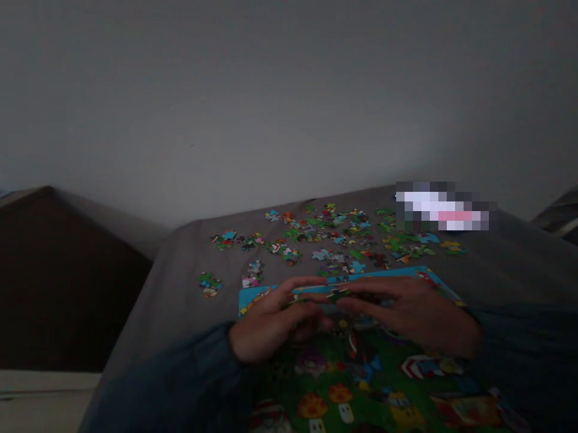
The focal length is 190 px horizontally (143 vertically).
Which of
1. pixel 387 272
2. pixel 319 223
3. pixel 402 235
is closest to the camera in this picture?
pixel 387 272

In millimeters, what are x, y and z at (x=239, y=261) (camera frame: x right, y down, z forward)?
(-99, 118, 369)

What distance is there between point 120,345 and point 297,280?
11.80 inches

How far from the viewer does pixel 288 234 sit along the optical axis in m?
0.421

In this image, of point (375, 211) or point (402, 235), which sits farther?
point (375, 211)

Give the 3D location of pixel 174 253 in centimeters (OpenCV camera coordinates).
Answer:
(-25.7, 11.2, 40.4)

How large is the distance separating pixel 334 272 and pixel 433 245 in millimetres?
180

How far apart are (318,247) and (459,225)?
0.905 ft

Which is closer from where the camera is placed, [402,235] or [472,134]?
[402,235]

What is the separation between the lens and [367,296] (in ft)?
0.824

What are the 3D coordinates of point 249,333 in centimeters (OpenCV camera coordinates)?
(-3.8, 14.8, 17.8)

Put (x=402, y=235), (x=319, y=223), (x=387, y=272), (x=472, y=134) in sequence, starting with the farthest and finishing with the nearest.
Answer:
(x=472, y=134) → (x=319, y=223) → (x=402, y=235) → (x=387, y=272)

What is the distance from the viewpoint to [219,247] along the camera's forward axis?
406 millimetres

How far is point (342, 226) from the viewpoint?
1.398 ft

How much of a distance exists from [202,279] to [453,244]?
44.3 cm

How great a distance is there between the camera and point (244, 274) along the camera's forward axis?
0.343 m

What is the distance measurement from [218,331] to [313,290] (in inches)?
6.25

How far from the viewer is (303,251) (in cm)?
37.8

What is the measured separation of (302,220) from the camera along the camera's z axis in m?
0.456

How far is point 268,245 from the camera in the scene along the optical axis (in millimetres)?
393

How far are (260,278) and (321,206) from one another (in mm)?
269

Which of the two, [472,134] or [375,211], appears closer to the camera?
[375,211]

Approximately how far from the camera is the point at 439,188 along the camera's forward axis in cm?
58.0
